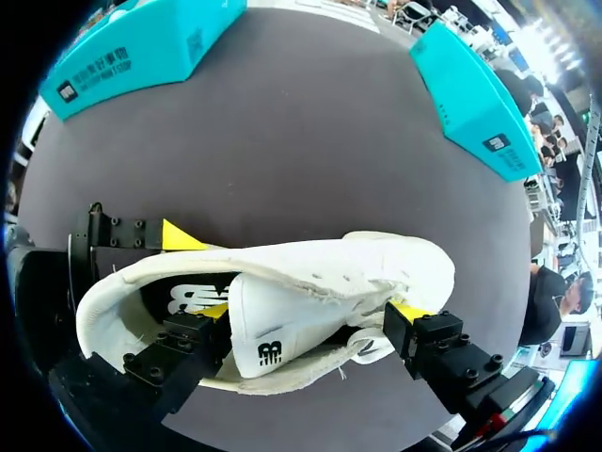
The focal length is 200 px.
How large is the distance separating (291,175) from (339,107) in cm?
11.5

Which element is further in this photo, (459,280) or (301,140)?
(459,280)

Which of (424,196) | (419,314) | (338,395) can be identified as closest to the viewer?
(419,314)

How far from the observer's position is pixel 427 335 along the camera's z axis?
62mm

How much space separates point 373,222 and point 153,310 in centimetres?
21.4

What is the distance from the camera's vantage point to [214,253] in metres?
0.08

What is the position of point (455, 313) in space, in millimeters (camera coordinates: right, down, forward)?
(219, 126, 230)

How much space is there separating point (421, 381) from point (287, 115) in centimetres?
40.5

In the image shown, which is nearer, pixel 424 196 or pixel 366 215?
pixel 366 215

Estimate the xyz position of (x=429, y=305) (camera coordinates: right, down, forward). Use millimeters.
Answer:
(97, 63, 139)

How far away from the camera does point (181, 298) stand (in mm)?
107

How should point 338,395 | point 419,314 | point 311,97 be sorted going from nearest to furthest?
point 419,314
point 338,395
point 311,97

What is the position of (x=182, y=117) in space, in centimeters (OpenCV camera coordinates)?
(-14.7, -12.7, 15.6)

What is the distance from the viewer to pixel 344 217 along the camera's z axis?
0.19 meters

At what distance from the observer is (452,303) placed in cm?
22.8

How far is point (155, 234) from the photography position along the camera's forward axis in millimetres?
97

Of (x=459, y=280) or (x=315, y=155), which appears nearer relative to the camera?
(x=315, y=155)

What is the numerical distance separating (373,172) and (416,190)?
0.216 feet

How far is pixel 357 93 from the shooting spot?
0.22 meters

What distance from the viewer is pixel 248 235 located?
0.17 m

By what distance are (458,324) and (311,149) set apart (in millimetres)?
191

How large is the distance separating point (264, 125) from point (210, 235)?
12.3 centimetres

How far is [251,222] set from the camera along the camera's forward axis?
6.60 inches
